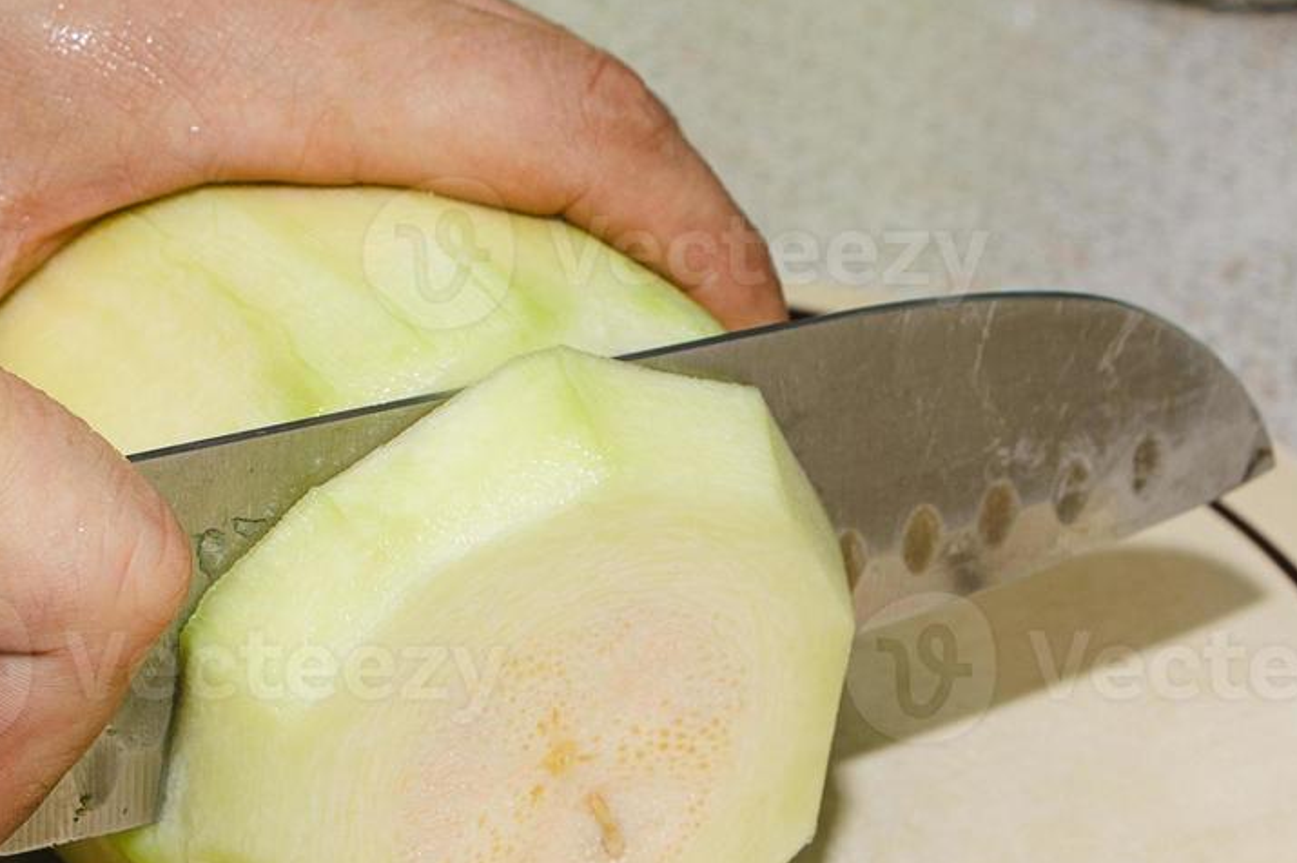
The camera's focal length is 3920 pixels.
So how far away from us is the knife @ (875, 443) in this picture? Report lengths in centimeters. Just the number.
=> 51.8
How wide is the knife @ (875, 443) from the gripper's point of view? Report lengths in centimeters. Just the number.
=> 4.0
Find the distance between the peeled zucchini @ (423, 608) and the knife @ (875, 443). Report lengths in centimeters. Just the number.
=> 7.7
